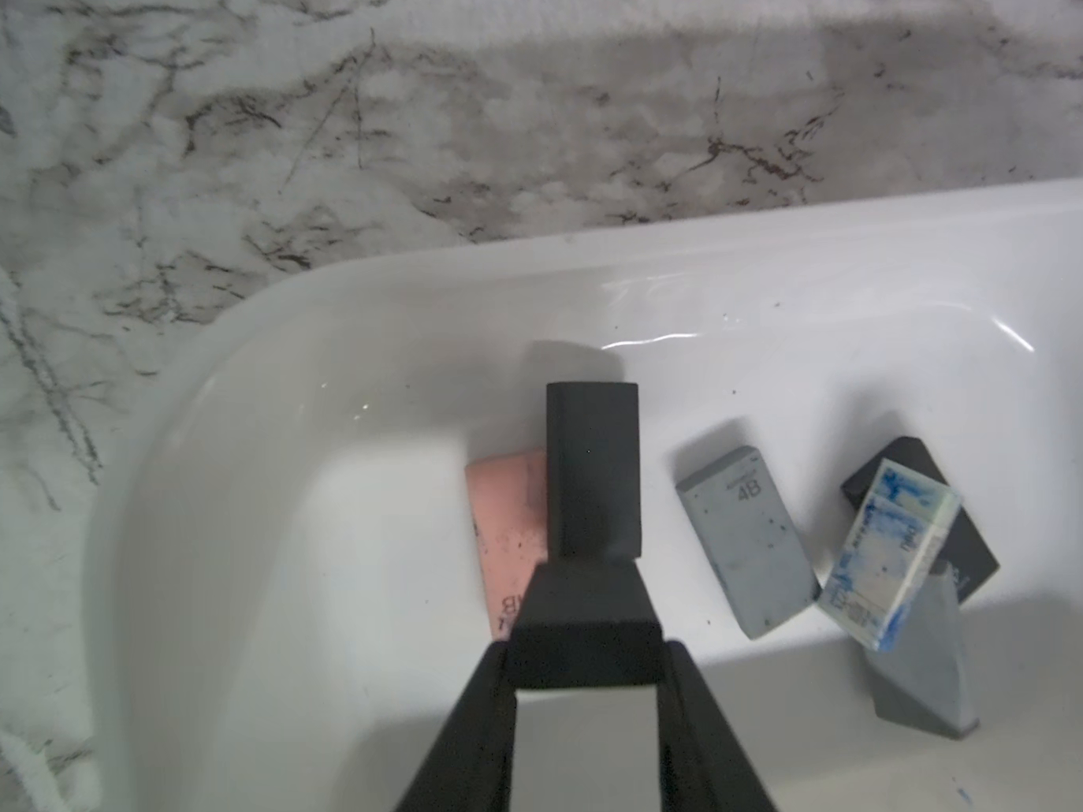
Input: What's the overall length of the white eraser at (x=907, y=512)?
Output: 0.043 m
